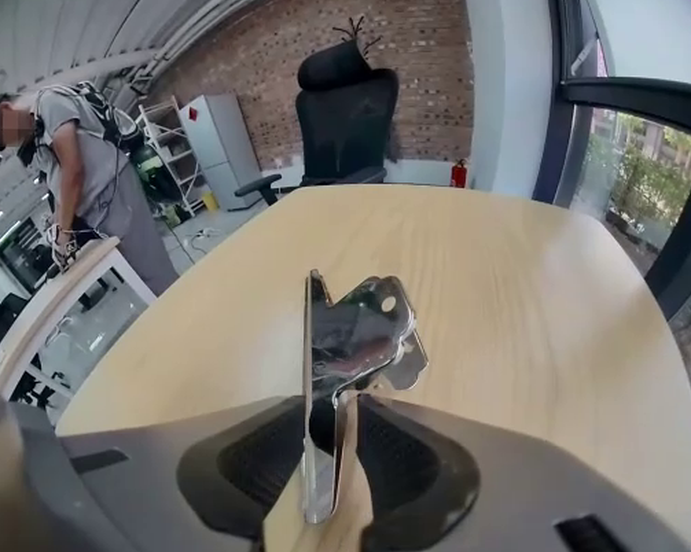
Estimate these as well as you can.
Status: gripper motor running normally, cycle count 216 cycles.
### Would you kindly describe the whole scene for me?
A gripper is holding a shiny metal piece over a light wooden table, with a black office chair at the far side. Behind it are a brick wall, a red fire extinguisher and a pale cabinet, and there is a window on the right. On the left, a person in grey clothes stands beside another table.

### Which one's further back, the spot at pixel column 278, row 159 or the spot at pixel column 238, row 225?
the spot at pixel column 278, row 159

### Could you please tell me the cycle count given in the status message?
216 cycles

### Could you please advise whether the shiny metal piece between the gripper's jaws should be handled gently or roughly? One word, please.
Gently

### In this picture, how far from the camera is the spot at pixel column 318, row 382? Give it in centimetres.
10.4 centimetres

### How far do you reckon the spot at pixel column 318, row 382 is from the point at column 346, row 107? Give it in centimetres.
96.7 centimetres

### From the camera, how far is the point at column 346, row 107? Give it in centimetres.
72.9 centimetres

